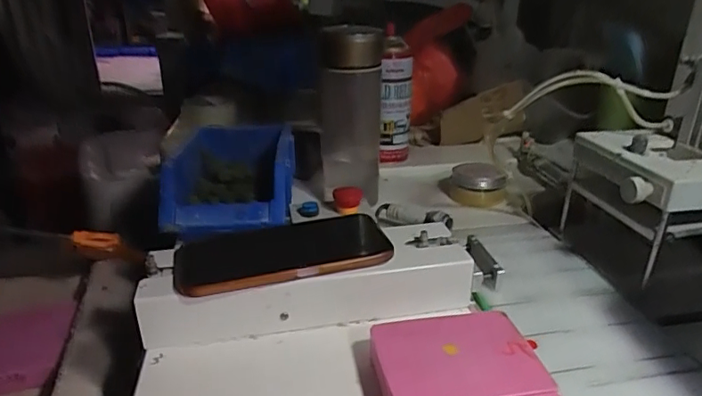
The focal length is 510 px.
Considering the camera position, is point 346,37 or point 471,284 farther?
point 346,37

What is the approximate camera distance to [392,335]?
349mm

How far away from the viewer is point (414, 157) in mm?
744

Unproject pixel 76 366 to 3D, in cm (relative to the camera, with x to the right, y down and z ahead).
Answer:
(-24.3, 14.9, 45.0)

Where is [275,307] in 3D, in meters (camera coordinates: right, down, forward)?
(-0.056, 0.082, 0.379)

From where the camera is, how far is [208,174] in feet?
1.916

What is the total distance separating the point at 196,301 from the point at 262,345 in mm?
59

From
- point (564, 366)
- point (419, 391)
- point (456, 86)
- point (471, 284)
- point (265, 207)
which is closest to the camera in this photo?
point (419, 391)

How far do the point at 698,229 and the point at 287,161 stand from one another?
36.3 cm

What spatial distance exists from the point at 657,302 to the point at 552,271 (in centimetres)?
8.1

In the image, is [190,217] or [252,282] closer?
[252,282]

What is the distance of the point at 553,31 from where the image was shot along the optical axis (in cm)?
111.5

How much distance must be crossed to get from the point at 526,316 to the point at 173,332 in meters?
0.267

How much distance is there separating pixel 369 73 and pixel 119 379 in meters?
0.384

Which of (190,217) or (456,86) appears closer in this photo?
(190,217)

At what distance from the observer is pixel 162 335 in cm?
37.3

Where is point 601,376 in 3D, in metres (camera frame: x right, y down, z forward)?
(0.163, 0.116, 0.331)

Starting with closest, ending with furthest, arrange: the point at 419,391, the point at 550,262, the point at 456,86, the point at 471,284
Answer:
1. the point at 419,391
2. the point at 471,284
3. the point at 550,262
4. the point at 456,86

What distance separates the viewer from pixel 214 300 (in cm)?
36.7

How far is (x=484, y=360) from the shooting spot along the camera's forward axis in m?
0.322

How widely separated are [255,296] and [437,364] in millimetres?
139

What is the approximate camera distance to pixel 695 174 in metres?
0.378

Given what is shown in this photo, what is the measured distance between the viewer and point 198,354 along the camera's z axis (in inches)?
14.74
